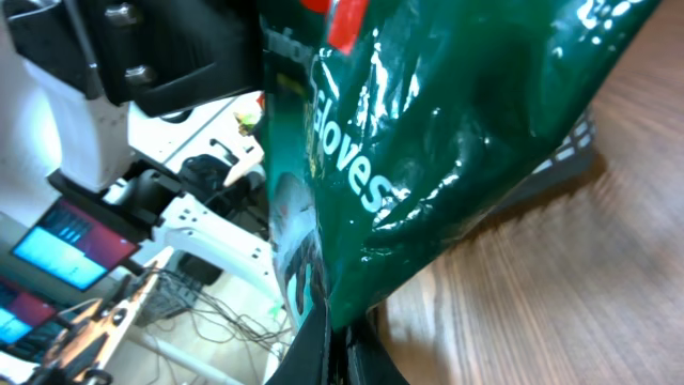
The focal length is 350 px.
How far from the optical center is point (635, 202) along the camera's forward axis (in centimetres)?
41.7

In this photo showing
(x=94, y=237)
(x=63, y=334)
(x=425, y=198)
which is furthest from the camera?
(x=63, y=334)

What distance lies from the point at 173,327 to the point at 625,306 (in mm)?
2735

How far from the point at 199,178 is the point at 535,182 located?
2113mm

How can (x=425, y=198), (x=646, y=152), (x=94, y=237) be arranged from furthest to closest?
1. (x=94, y=237)
2. (x=646, y=152)
3. (x=425, y=198)

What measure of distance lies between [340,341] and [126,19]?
0.443ft

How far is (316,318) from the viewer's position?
8.0 cm

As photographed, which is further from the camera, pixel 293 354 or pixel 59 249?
pixel 59 249

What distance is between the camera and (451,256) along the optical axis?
1.791 ft

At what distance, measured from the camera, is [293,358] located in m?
0.06

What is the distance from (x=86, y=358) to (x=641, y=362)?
1.55m

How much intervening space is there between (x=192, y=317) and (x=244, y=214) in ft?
2.81

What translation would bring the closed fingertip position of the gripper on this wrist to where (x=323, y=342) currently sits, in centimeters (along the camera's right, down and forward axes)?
(-0.3, -0.5, -2.6)

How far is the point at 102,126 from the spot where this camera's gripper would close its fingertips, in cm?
32.4

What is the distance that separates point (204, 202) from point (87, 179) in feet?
6.33

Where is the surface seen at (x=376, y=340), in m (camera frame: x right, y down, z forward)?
(0.008, 0.030, 0.070)

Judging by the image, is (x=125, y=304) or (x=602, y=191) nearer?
(x=602, y=191)

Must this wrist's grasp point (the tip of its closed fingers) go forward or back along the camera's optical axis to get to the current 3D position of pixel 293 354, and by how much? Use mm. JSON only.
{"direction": "back", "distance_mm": 30}

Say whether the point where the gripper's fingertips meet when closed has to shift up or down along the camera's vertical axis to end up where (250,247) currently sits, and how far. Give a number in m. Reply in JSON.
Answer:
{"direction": "down", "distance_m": 0.038}

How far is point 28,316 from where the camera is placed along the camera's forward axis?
1.53m

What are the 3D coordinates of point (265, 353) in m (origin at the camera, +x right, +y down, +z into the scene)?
(-0.399, 0.886, 1.891)

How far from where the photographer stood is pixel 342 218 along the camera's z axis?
74 millimetres

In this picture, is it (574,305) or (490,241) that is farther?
(490,241)

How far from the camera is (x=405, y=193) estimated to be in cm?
6.2

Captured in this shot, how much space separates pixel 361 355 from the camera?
0.210 feet

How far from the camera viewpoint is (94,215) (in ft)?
1.29

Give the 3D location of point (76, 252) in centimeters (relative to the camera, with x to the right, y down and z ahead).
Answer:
(-102.5, 23.9, 134.2)
